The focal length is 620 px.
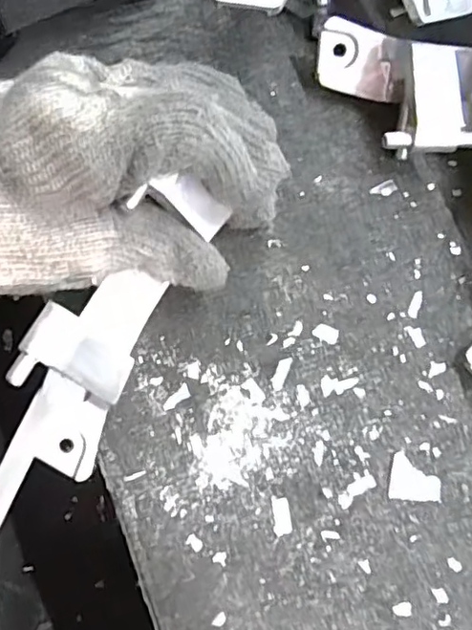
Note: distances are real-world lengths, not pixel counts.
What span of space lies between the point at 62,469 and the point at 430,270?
0.590 feet

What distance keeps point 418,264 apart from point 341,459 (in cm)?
9.3

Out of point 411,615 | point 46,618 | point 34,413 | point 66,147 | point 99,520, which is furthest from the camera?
point 99,520

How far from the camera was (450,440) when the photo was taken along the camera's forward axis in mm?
268

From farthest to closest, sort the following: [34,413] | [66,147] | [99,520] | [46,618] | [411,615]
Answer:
[99,520], [46,618], [411,615], [34,413], [66,147]

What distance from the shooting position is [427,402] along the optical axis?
270 mm

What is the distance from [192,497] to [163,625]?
49mm

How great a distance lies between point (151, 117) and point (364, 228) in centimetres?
12.2

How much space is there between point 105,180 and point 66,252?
31 mm

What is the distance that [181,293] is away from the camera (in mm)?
266

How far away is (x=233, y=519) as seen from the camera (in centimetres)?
25.2

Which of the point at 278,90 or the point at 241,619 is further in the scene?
the point at 278,90

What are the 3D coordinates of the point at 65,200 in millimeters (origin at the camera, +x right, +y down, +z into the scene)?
(-59, -40, 206)

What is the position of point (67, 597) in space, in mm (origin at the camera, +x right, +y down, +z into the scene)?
(-113, 187, 404)

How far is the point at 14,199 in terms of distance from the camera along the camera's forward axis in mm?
200

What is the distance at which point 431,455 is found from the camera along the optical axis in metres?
0.266

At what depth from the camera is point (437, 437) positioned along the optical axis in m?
0.268

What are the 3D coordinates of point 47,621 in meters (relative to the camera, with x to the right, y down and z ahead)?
(-0.119, 0.191, 0.379)

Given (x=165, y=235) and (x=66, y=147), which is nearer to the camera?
(x=66, y=147)

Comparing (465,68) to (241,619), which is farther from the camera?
(465,68)

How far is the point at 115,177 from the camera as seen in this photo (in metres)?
0.205

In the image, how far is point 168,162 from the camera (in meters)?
0.204

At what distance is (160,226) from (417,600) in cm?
17.9
